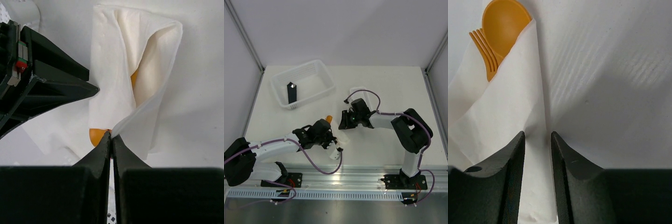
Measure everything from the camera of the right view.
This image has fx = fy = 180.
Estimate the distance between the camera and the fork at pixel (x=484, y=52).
approx. 159 millimeters
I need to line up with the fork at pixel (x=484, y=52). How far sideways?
48 millimeters left
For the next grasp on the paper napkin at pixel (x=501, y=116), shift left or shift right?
left
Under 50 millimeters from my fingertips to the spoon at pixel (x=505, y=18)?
no
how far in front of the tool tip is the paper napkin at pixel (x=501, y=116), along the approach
approx. 27 millimeters
